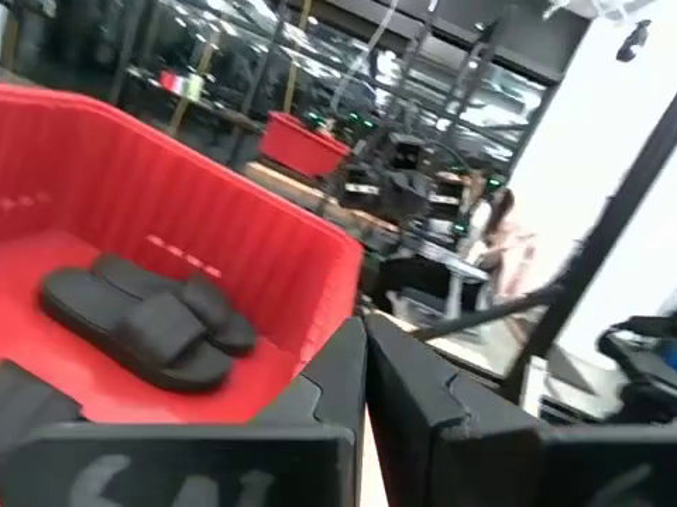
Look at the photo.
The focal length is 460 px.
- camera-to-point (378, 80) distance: 457 cm
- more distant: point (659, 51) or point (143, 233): point (659, 51)
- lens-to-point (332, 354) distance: 8 cm
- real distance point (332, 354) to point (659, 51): 498 cm
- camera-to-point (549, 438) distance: 4 cm
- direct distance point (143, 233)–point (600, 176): 431 cm
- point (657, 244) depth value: 406 cm
